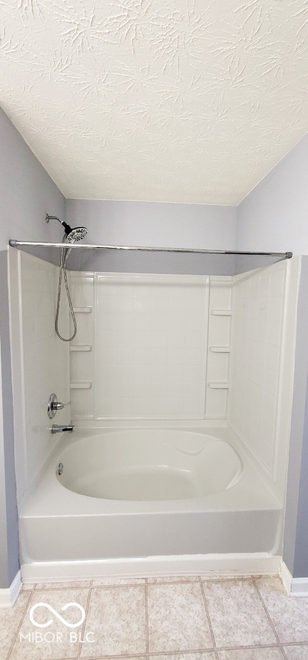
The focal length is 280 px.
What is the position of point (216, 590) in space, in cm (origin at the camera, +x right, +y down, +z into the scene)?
(29, 123, 133)

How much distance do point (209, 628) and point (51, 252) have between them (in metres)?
2.07

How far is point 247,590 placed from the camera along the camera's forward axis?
1328 mm

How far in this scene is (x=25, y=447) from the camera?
1398mm

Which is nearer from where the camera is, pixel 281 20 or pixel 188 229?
pixel 281 20

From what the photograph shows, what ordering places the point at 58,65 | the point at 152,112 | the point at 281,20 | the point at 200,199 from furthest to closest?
the point at 200,199, the point at 152,112, the point at 58,65, the point at 281,20

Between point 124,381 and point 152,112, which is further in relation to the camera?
point 124,381

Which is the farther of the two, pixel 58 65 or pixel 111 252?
pixel 111 252

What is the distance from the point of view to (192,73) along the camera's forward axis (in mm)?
915

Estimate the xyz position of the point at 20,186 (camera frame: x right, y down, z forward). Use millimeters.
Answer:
(-622, -670, 1308)

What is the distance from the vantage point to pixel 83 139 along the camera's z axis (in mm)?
1306

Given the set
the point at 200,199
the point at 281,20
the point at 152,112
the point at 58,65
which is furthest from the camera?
the point at 200,199

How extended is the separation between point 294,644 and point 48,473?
1352 mm

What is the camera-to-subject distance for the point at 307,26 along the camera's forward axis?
76 cm

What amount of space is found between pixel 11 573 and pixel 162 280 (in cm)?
186

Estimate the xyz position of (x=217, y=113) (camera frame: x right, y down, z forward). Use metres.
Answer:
(0.25, -0.86, 1.11)

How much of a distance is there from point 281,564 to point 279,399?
811 millimetres

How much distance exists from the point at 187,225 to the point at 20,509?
2.03 m

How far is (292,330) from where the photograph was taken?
134cm

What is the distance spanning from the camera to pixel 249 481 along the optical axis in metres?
1.57

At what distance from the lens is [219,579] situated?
1380 millimetres

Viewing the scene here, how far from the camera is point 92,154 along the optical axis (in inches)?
56.5

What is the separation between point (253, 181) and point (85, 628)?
2.39 metres
